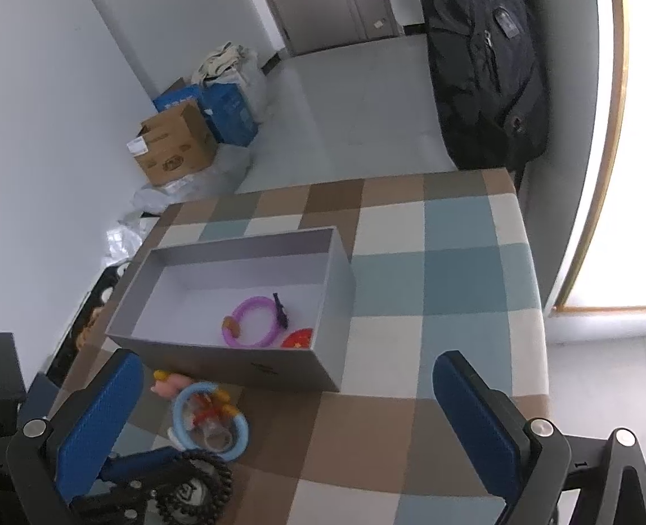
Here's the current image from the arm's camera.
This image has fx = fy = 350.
More than 1.7 m between the camera and the point at (74,178)? Write 1 for yes and 0 for no.
Answer: 0
What is the distance between the camera and the point at (20,168), in metres?
Answer: 0.712 m
What is the distance between the camera and the point at (194,464), in metres?
Answer: 0.197 m
For the log: distance between the point at (411,31) and the point at (194,464), in metres?
Answer: 2.514 m
Guess how far the point at (218,262) is from the lens. [metres]
Answer: 0.288 m
Depth estimate for the point at (411,31), please. [metres]
Answer: 1.922 m
If I'm looking through this camera, how far away is the point at (115,95), in metres?
Answer: 1.014 m
